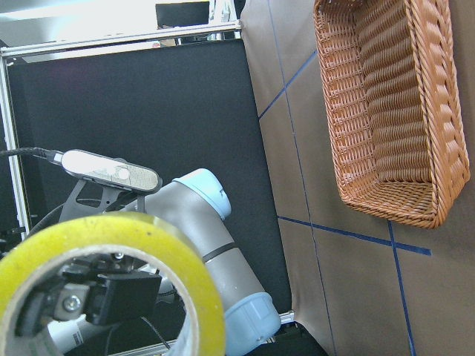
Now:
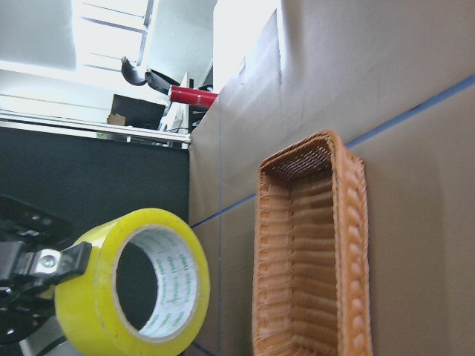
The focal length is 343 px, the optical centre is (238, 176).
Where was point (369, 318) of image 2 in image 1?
[461, 125]
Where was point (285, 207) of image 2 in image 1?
[350, 44]
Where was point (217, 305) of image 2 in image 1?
[301, 178]
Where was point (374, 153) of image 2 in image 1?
out of view
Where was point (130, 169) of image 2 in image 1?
[189, 72]
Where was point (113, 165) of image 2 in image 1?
[173, 72]
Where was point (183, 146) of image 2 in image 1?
[236, 35]
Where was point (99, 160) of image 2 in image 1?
[158, 70]
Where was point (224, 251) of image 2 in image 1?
[297, 125]
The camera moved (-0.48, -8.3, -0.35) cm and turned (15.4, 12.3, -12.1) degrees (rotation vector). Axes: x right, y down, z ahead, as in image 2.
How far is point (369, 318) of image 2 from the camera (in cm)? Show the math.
Same point in image 1: (461, 125)
Lens distortion: small
Without the rotation = (461, 125) rotated by (-15.4, -12.3, 12.1) degrees = (366, 254)
Parallax in y = 254 - 318 = -64 px
Pixels from centre = 254 - 176 = 78 px
Depth = (focal length * move down - pixels from centre * move ahead) / parallax = (343 * (-8.3) - 78 * (-0.35)) / (-64) = (-2846.9 - (-27.3)) / (-64) = -2819.6 / (-64) = 44.1 cm
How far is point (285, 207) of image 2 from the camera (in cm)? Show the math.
Same point in image 1: (350, 44)
Lens distortion: small
Without the rotation = (350, 44) rotated by (-15.4, -12.3, 12.1) degrees = (282, 161)
Parallax in y = 161 - 207 = -46 px
Pixels from centre = 161 - 176 = -15 px
Depth = (focal length * move down - pixels from centre * move ahead) / parallax = (343 * (-8.3) - (-15) * (-0.35)) / (-46) = (-2846.9 - 5.25) / (-46) = -2852.15 / (-46) = 62.0 cm
